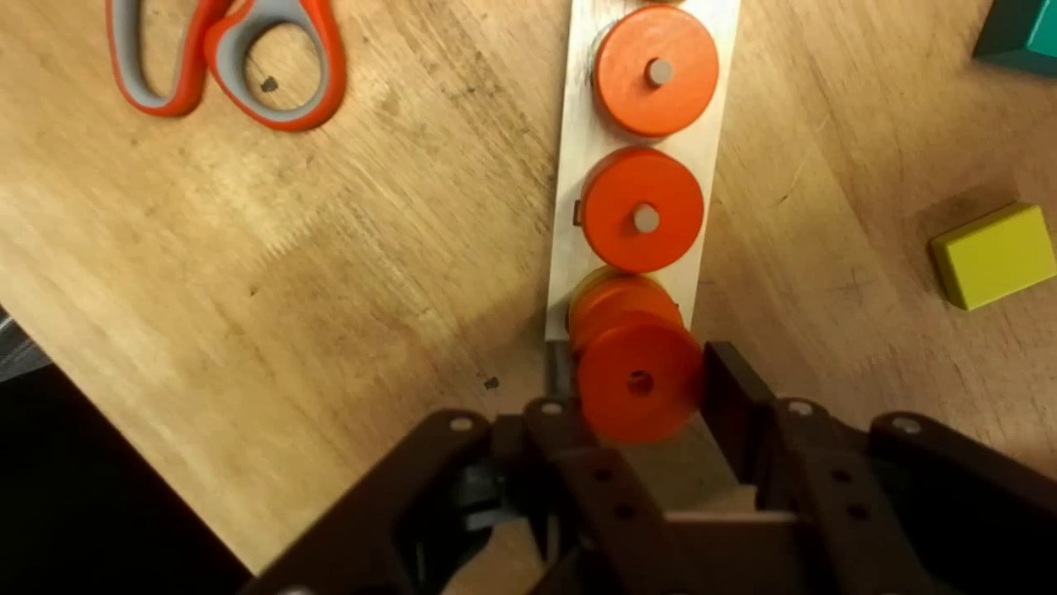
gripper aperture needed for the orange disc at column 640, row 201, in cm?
3.8 centimeters
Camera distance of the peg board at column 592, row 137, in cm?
20.5 centimeters
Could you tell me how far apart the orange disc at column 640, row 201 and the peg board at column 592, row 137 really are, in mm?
35 millimeters
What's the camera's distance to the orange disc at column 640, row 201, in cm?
18.5 centimeters
